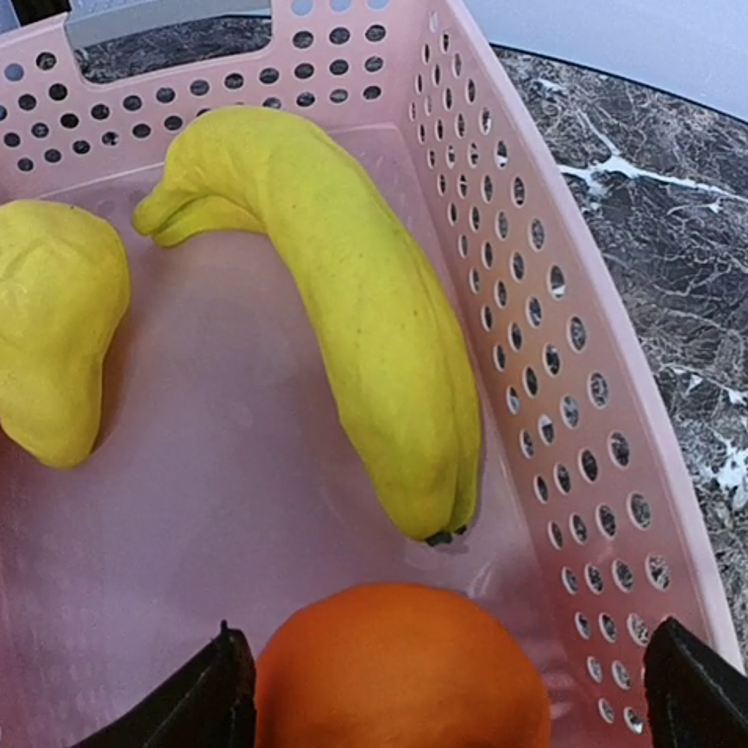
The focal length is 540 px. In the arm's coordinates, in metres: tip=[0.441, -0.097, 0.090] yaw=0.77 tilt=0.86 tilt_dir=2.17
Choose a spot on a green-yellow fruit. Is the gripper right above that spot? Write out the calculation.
Green-yellow fruit: pixel (253, 168)
Where the gripper would land: (409, 636)
Gap right in the picture ≈ -0.053 m
Gap up in the picture ≈ 0.121 m
Picture right, in the arm's axes = (cos(yaw), sin(yaw)) = (cos(0.77), sin(0.77)) = (0.718, 0.696)
Picture up, in the arm's axes = (-sin(yaw), cos(yaw)) = (-0.696, 0.718)
Move = gap right * picture right + gap up * picture up = -0.053 * (0.718, 0.696) + 0.121 * (-0.696, 0.718) = (-0.122, 0.050) m
New position = tip + move = (0.441, -0.097) + (-0.122, 0.050) = (0.319, -0.047) m
Distance to move = sqrt((-0.122)^2 + 0.050^2) = 0.132 m
Lined up (within 0.02 m)? 0.132 >= 0.02, so no
